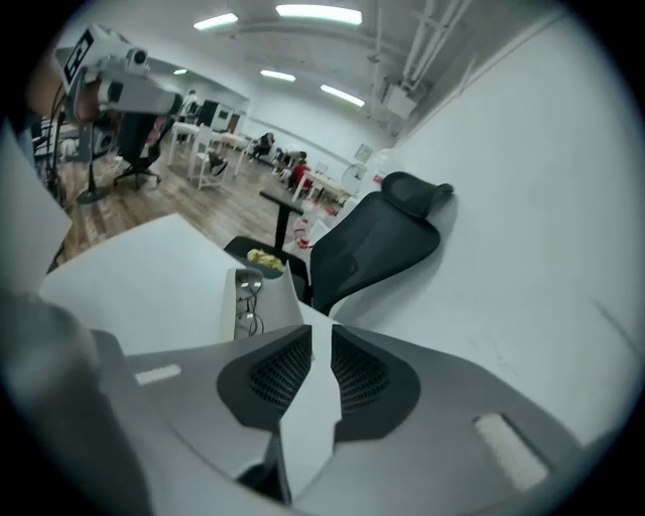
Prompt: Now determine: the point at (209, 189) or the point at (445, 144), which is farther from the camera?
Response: the point at (209, 189)

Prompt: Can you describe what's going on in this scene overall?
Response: A wide fisheye view shows a bright indoor workspace with white walls, a wood-look floor and exposed pipes along the ceiling. A black office chair with a headrest stands beside a white surface, and part of a robot arm shows at the upper left. Further back there are white tables, more chairs and a few people.

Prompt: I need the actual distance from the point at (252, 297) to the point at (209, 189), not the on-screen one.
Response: 242.7 cm

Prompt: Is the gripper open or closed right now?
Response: Slightly open

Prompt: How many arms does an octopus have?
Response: An octopus has eight arms.

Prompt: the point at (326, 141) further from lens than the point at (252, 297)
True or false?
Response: true

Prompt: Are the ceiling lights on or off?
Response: Switched on

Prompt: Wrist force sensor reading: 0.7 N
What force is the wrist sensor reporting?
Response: 0.7 N

